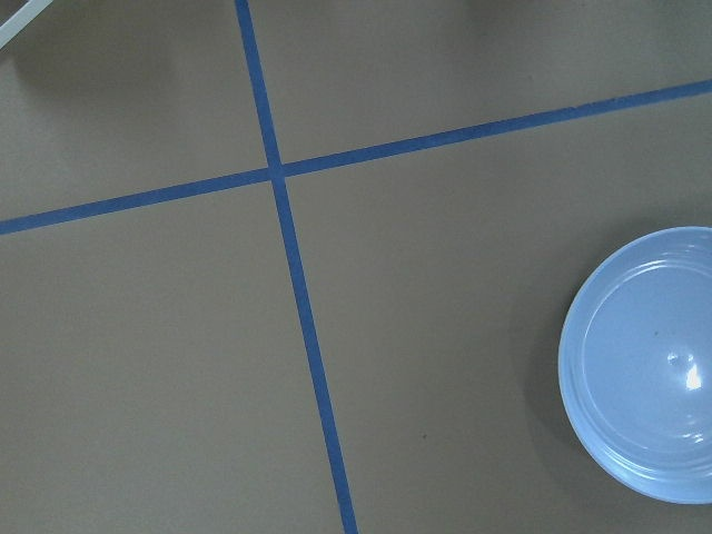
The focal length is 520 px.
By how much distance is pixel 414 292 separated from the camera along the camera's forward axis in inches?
15.42

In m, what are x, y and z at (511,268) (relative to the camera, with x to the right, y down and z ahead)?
(0.118, -0.001, 0.395)

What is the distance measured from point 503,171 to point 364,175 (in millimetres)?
106

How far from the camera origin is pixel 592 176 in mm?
398

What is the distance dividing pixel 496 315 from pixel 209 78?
0.924ft

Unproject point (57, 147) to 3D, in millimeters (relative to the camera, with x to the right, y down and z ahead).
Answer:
(-224, -92, 386)

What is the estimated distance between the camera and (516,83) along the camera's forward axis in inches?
15.66

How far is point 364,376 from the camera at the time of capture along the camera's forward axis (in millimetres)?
389

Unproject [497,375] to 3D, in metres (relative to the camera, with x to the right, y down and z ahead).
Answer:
(0.107, 0.080, 0.393)

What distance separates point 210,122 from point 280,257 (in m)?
0.114

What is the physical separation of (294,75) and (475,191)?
6.45 inches

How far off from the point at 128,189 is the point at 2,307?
0.418 ft

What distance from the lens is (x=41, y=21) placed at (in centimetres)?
38.7

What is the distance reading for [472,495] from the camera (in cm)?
39.0

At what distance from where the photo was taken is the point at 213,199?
0.388 metres

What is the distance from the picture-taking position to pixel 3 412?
0.381m

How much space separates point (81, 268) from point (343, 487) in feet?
0.834

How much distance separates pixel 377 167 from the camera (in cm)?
39.3
